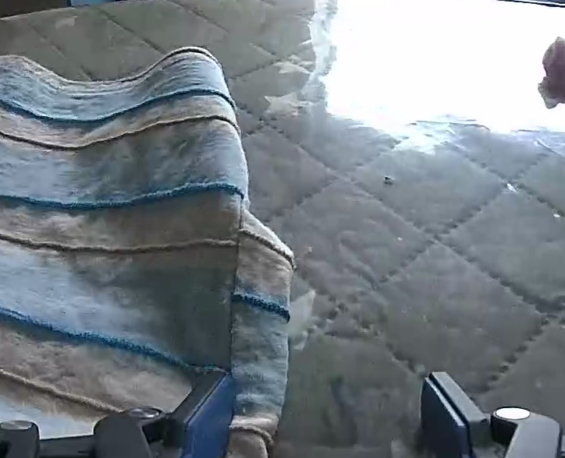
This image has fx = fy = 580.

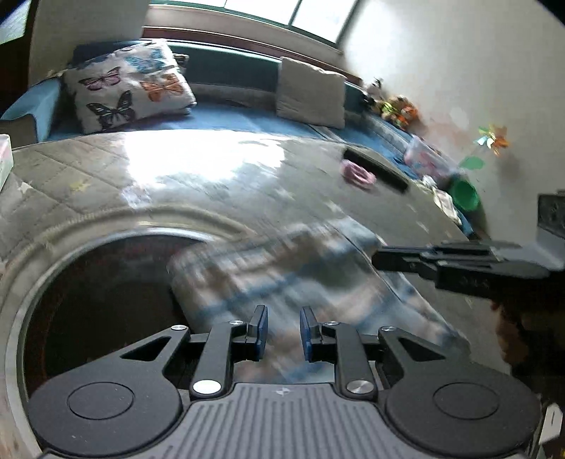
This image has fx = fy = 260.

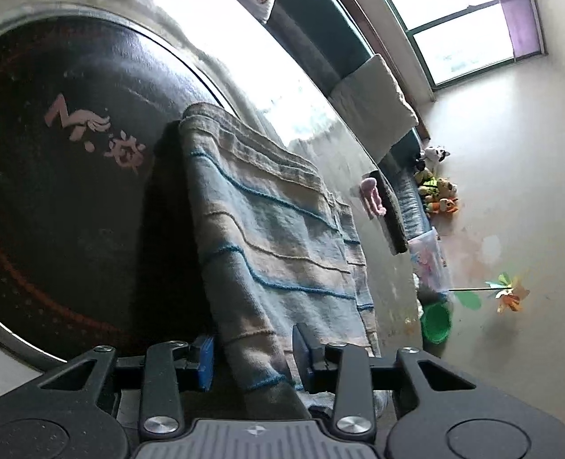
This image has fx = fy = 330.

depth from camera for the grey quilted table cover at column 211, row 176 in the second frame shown 31.6cm
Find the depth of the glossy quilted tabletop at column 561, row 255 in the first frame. 21.2cm
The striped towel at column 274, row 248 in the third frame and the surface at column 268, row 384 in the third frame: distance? 10.7cm
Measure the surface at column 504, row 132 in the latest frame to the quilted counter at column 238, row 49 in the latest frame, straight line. 264.2cm
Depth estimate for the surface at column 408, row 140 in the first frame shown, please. 27.5cm
